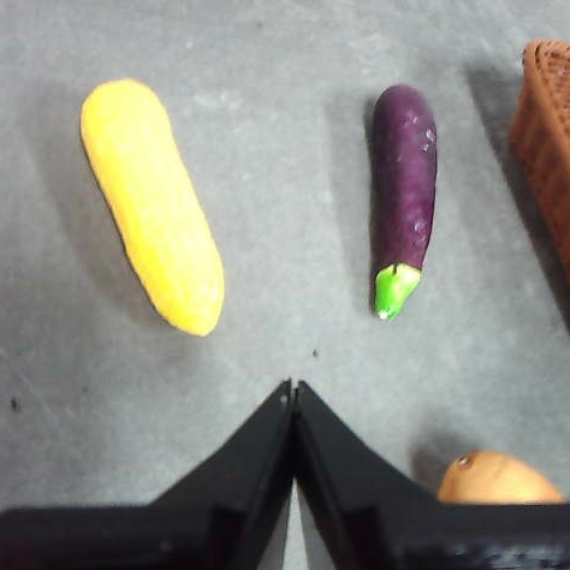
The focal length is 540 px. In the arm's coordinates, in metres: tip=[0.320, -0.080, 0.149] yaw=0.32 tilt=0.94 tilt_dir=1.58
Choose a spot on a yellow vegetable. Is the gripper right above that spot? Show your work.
Yellow vegetable: pixel (149, 202)
Going straight down, the gripper lands at: (175, 491)
Offset right in the image ≈ -0.033 m
Offset up in the image ≈ 0.119 m
Image right, in the arm's axes = (cos(yaw), sin(yaw)) = (cos(0.32), sin(0.32)) = (0.949, 0.315)
Image up, in the arm's axes = (-sin(yaw), cos(yaw)) = (-0.315, 0.949)
Move = offset right · image right + offset up · image up = -0.033 · (0.949, 0.315) + 0.119 · (-0.315, 0.949) = (-0.069, 0.103) m
Target = tip + move = (0.320, -0.080) + (-0.069, 0.103) = (0.251, 0.023) m
Length of the move = √((-0.069)² + 0.103²) = 0.124 m
Lined up (within 0.02 m)? 0.124 ≥ 0.02, so no
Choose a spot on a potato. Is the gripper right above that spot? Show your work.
Potato: pixel (497, 479)
Going straight down, the gripper lands at: (175, 491)
Offset right in the image ≈ 0.139 m
Offset up in the image ≈ 0.006 m
Image right, in the arm's axes = (cos(yaw), sin(yaw)) = (cos(0.32), sin(0.32)) = (0.949, 0.315)
Image up, in the arm's axes = (-sin(yaw), cos(yaw)) = (-0.315, 0.949)
Move = offset right · image right + offset up · image up = 0.139 · (0.949, 0.315) + 0.006 · (-0.315, 0.949) = (0.130, 0.049) m
Target = tip + move = (0.320, -0.080) + (0.130, 0.049) = (0.450, -0.031) m
Length of the move = √(0.130² + 0.049²) = 0.139 m
Lined up (within 0.02 m)? 0.139 ≥ 0.02, so no
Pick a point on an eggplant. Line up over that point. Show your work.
Eggplant: pixel (402, 195)
Going straight down, the gripper lands at: (175, 491)
Offset right in the image ≈ 0.113 m
Offset up in the image ≈ 0.171 m
Image right, in the arm's axes = (cos(yaw), sin(yaw)) = (cos(0.32), sin(0.32)) = (0.949, 0.315)
Image up, in the arm's axes = (-sin(yaw), cos(yaw)) = (-0.315, 0.949)
Move = offset right · image right + offset up · image up = 0.113 · (0.949, 0.315) + 0.171 · (-0.315, 0.949) = (0.053, 0.198) m
Target = tip + move = (0.320, -0.080) + (0.053, 0.198) = (0.373, 0.118) m
Length of the move = √(0.053² + 0.198²) = 0.205 m
Lined up before the move (within 0.02 m)? 0.205 ≥ 0.02, so no
